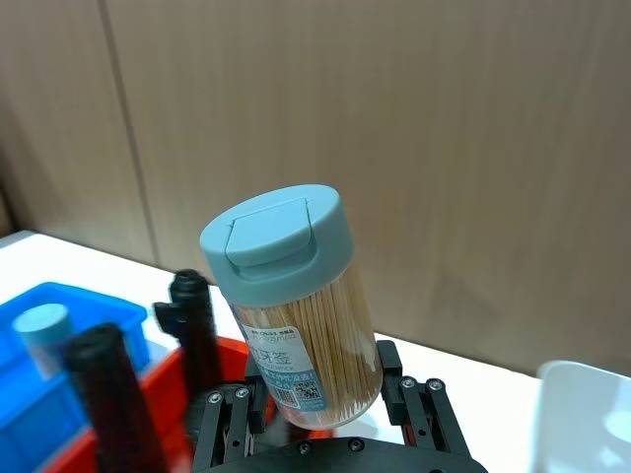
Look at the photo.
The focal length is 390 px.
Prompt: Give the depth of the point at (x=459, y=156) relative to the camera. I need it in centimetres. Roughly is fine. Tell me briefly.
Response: Close to 39 cm.

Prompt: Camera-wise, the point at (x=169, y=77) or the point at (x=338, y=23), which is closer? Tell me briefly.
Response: Should be the point at (x=338, y=23).

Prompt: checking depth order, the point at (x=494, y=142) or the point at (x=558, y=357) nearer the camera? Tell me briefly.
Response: The point at (x=494, y=142), by the look of it.

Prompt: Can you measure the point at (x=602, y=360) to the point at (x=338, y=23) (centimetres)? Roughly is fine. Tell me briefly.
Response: ~45 cm

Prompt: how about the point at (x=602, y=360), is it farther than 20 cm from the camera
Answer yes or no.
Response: Yes.

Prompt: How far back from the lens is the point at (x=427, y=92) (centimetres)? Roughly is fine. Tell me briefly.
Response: About 38 cm from the camera.

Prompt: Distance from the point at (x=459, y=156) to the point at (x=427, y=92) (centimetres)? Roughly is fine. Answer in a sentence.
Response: I get 7 cm.

